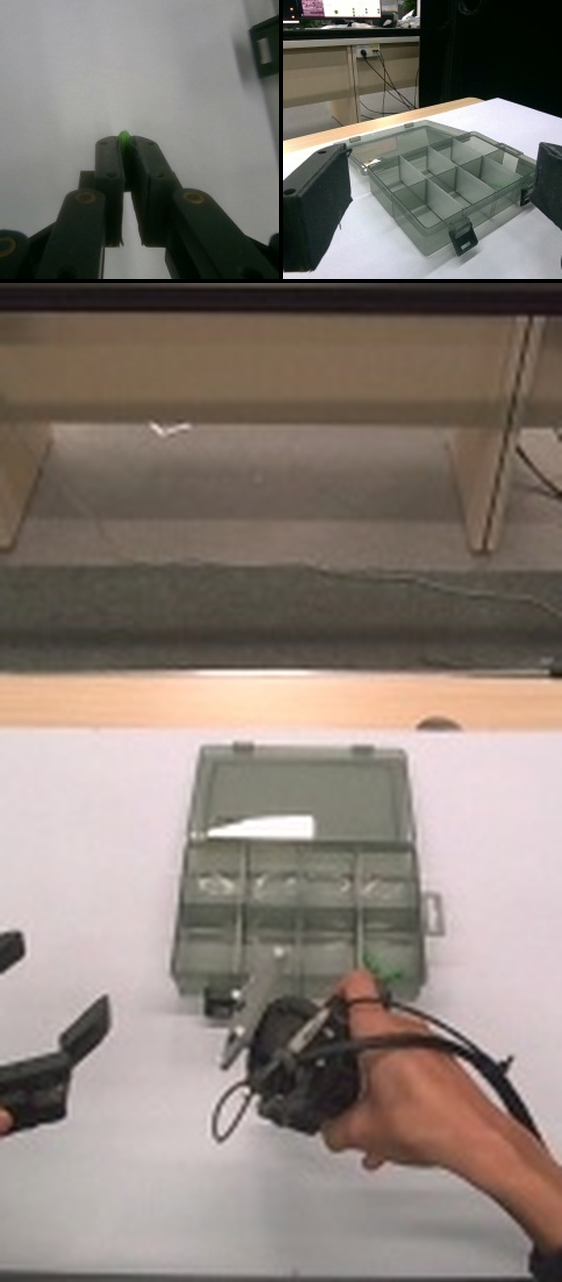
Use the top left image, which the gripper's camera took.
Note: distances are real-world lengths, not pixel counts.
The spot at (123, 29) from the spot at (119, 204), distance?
10.3 cm
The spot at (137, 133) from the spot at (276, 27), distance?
8.2 cm
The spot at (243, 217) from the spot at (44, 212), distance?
10.4 cm
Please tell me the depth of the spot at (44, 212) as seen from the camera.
12.7 cm
